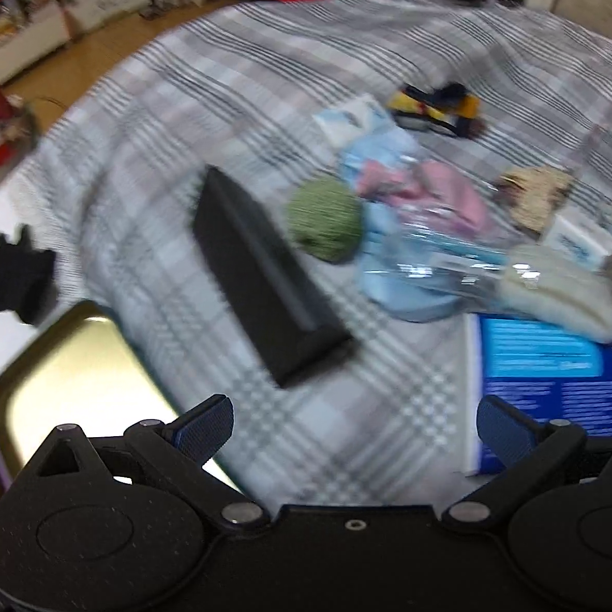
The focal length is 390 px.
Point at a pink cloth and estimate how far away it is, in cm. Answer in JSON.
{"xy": [436, 199], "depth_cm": 26.3}
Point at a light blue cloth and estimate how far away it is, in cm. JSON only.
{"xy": [396, 281], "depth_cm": 26.4}
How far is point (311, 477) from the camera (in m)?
0.243
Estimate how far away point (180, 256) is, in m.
0.303
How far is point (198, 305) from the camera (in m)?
0.286
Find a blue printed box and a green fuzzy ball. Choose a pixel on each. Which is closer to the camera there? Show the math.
Blue printed box: at (570, 385), depth ≈ 19.8 cm
Green fuzzy ball: at (324, 220), depth ≈ 27.2 cm
Depths: 19.8 < 27.2
Closer to the camera: blue printed box
